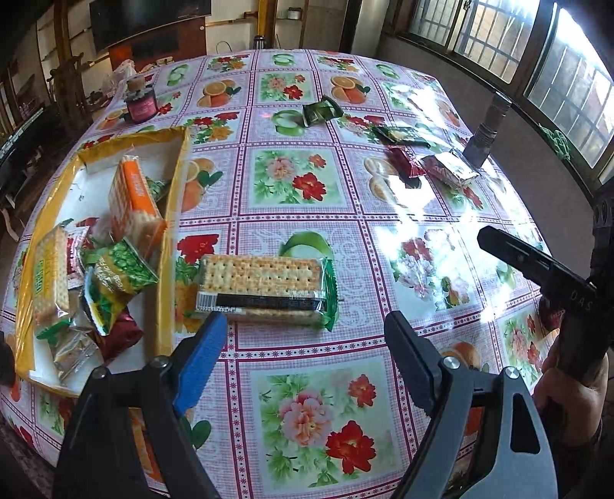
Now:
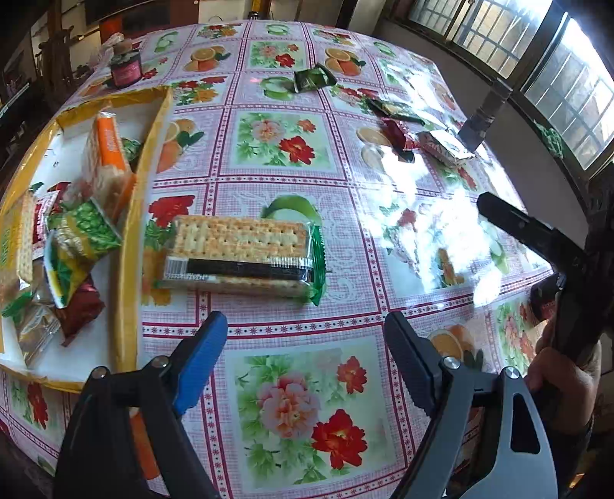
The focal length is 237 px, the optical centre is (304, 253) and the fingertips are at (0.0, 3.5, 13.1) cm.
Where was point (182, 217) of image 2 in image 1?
[209, 257]
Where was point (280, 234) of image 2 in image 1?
[297, 270]
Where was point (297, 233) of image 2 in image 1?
[312, 268]
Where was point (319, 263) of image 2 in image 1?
[331, 294]
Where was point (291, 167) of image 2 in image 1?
[305, 204]
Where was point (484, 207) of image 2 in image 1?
[484, 241]
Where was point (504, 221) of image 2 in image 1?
[503, 254]
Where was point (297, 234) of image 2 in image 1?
[312, 270]
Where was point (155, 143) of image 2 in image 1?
[179, 184]
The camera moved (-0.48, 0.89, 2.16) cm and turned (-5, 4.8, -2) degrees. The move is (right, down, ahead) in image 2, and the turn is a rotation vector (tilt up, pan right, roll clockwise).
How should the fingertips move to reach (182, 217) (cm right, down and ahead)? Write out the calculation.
Same point in image 1: (209, 257)
Lens distortion: too large to triangulate
Depth ≈ 13.8 cm
Right of the camera ≈ -7.9 cm
Down from the camera ≈ -2.3 cm
From the fingertips = (right, down, depth) − fingertips = (-7.9, -2.3, 13.8) − (0.0, 3.5, 13.1) = (-7.9, -5.8, 0.7) cm
Would the fingertips close on that exact spot? no
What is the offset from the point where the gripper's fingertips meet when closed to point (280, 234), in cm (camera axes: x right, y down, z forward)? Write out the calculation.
Same point in image 1: (297, 270)
Lens distortion: small
With the camera's turn undone = (297, 270) rotated by (5, -4.8, 2) degrees = (277, 249)
Parallax in y = 249 − 234 = 15 px
Pixels from centre = 249 − 253 = -4 px
Depth = (focal length × move down − pixels from centre × move ahead) / parallax = (237 × 0.89 − (-4) × 2.16) / 15 = (210.93 − (-8.64)) / 15 = 219.57 / 15 = 14.6 cm
Right of the camera = (x − centre x) × depth / focal length = (280 − 304) × 14.6 / 237 = -1.5 cm
Down from the camera = (y − centre y) × depth / focal length = (234 − 253) × 14.6 / 237 = -1.2 cm
From the fingertips = (right, down, depth) − fingertips = (-1.5, -1.2, 14.6) − (0.0, 3.5, 13.1) = (-1.5, -4.7, 1.5) cm
Would the fingertips close on that exact spot? no
